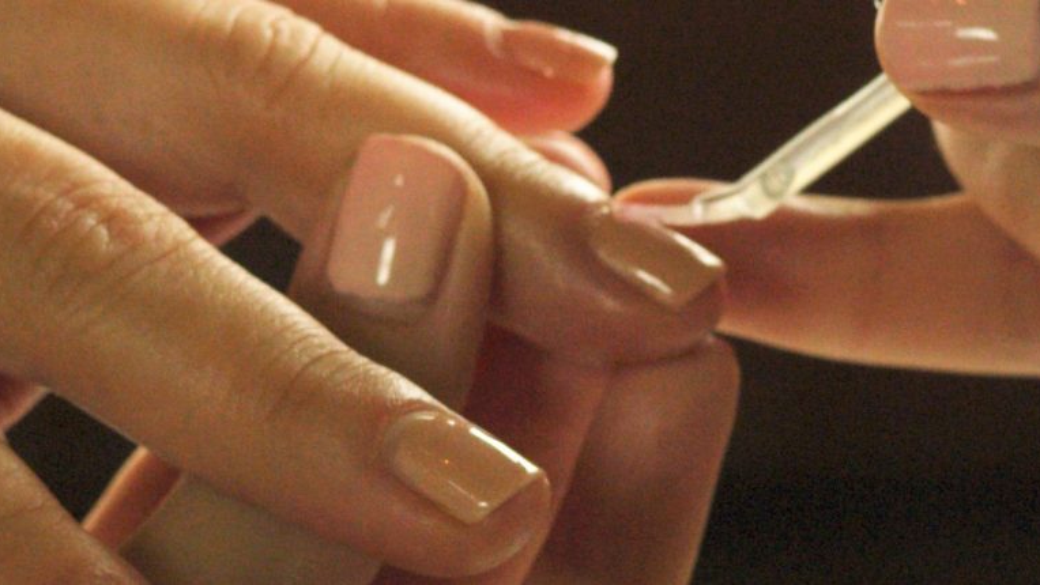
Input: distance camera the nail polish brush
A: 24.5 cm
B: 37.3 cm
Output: A: 24.5 cm
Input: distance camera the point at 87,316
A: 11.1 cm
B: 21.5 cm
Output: B: 21.5 cm
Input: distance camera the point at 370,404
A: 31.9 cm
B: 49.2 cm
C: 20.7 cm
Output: C: 20.7 cm
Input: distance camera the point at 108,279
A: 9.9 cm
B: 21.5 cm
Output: B: 21.5 cm
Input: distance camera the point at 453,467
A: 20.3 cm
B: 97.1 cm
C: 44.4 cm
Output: A: 20.3 cm
